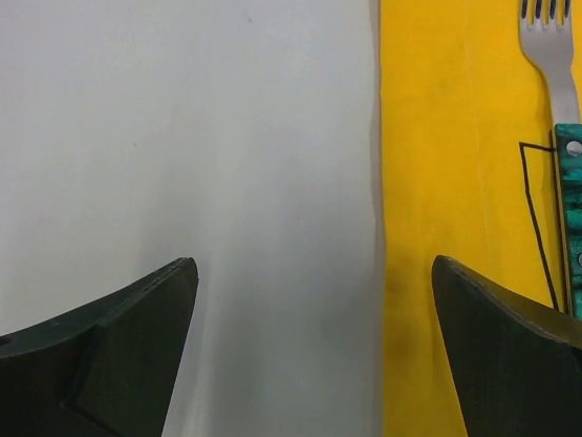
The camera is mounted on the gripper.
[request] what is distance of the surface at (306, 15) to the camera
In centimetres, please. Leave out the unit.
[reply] 20.9
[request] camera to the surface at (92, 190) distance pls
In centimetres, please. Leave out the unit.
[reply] 18.9
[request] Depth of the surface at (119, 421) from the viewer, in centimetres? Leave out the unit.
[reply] 9.5
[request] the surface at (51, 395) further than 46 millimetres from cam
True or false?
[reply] true
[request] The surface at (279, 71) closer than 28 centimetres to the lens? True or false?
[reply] true
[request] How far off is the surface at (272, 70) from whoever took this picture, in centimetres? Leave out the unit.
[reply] 20.0
